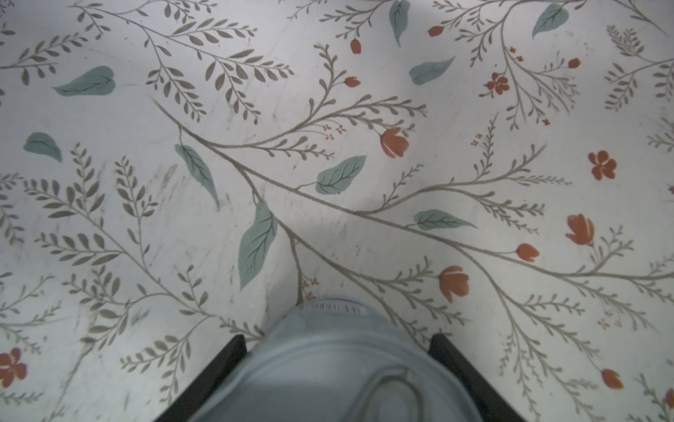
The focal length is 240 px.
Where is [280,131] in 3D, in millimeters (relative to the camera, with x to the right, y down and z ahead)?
(-31, -41, 132)

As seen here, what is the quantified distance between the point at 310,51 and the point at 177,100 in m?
0.080

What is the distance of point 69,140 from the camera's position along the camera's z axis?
0.127m

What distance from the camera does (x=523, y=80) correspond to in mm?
143

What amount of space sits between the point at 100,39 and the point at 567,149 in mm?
277

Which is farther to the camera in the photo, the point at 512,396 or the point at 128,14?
the point at 128,14

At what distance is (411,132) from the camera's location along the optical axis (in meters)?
0.134

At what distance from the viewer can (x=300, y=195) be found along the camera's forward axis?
0.124 m

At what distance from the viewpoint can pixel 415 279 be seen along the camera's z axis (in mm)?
117

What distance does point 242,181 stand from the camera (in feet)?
0.411

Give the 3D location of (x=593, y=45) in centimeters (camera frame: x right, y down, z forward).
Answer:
(16.2, -9.7, 15.1)

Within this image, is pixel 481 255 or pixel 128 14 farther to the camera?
pixel 128 14

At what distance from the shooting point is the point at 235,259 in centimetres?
11.7

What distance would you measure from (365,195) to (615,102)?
0.529 ft

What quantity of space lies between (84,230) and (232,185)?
0.074 meters

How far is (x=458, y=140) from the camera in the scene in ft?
0.439

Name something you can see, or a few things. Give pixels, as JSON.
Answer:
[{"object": "pale can", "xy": [336, 370]}]
